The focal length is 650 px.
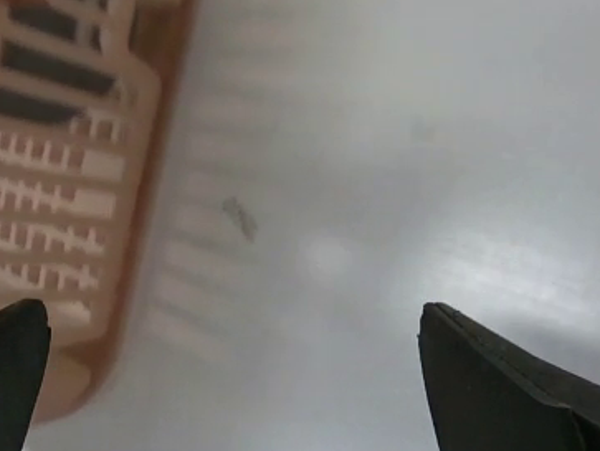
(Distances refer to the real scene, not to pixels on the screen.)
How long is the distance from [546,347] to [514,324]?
0.016 meters

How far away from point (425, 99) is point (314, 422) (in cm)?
17.0

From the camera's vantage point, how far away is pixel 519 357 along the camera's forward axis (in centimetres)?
10.8

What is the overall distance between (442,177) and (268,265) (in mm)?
106

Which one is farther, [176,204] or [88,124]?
[176,204]

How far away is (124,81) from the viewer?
36.4 centimetres

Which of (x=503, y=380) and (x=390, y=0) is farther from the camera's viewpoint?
(x=390, y=0)

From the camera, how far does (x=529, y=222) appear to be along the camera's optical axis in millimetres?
286

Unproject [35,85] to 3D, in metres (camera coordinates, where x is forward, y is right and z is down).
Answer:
(0.307, -0.129, -0.068)

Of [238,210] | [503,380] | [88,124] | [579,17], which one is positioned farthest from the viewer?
[238,210]

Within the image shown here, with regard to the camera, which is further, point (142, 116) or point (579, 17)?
point (142, 116)

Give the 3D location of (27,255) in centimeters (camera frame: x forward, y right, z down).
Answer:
(32.5, -14.1, 1.5)

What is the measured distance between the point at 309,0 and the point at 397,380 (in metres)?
0.208

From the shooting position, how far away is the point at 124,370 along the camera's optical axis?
409mm

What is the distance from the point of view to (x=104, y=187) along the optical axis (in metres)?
0.367

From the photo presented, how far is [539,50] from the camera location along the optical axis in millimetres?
291

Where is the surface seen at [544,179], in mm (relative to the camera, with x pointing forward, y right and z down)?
(285, 104, -20)

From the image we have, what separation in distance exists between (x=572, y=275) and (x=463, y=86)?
3.87 inches

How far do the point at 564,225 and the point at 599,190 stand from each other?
0.019 metres

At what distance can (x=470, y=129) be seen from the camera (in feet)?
0.999

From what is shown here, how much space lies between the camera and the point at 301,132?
1.161ft

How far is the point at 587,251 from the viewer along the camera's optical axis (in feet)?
0.894

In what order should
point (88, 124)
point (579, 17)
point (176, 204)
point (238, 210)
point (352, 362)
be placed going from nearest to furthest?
point (579, 17) → point (352, 362) → point (88, 124) → point (238, 210) → point (176, 204)
